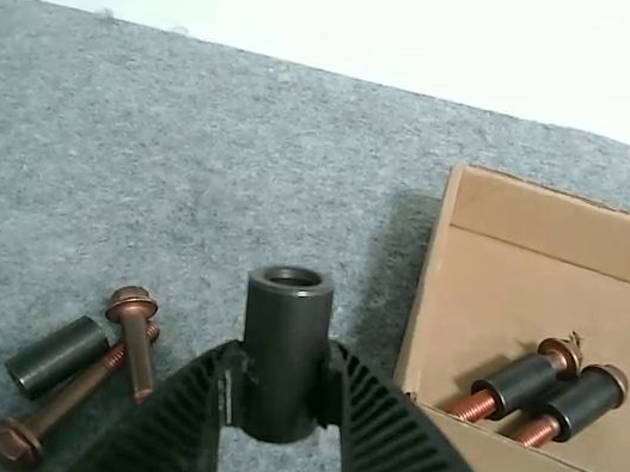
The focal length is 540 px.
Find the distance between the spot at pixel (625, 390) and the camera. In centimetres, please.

Approx. 23.0 cm

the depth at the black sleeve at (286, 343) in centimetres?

Approx. 11.7 cm

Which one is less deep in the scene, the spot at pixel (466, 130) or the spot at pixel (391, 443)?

The spot at pixel (391, 443)

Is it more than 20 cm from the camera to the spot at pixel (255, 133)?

Yes

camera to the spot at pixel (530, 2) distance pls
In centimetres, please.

Approx. 38.6 cm

